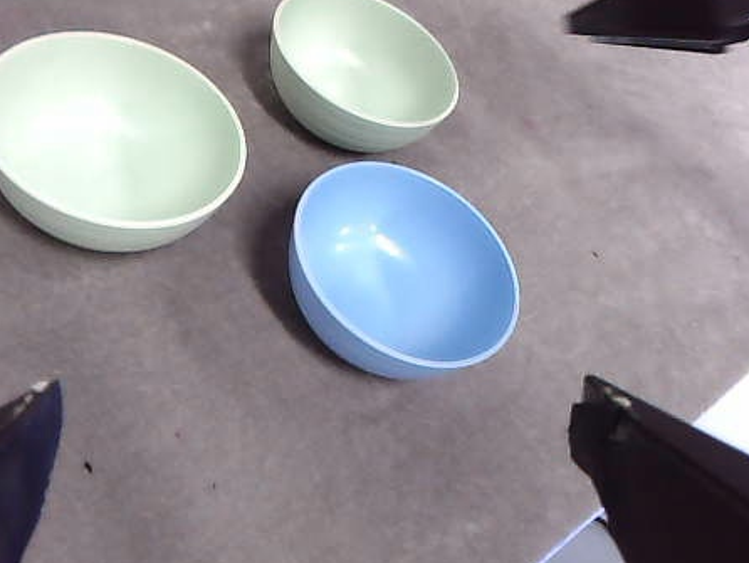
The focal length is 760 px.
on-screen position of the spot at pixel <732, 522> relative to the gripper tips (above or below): Below.
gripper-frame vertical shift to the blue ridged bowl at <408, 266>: Down 4 in.
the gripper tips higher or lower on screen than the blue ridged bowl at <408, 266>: Lower.
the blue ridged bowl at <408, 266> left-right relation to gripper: Right.
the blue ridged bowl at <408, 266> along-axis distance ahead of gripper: 13 in.
